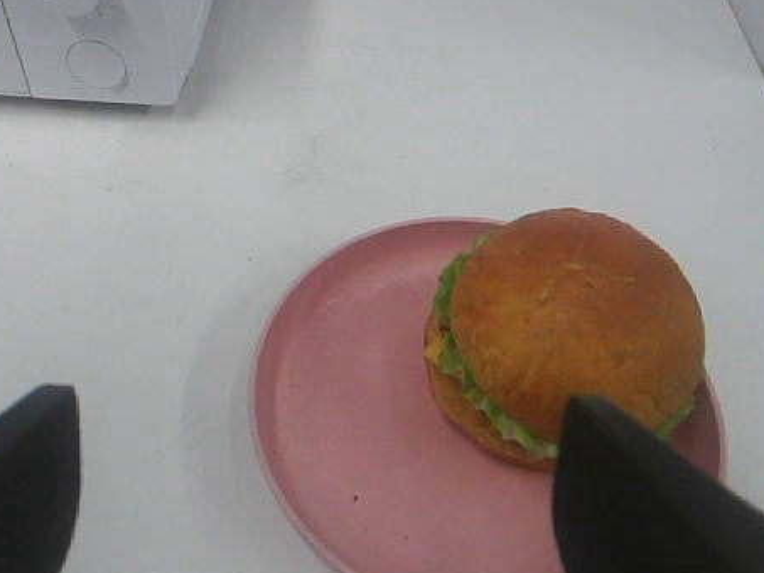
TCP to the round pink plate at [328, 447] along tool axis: 21.9 cm
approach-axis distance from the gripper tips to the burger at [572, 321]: 17.0 cm
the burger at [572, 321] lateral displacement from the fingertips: Right 9.2 cm
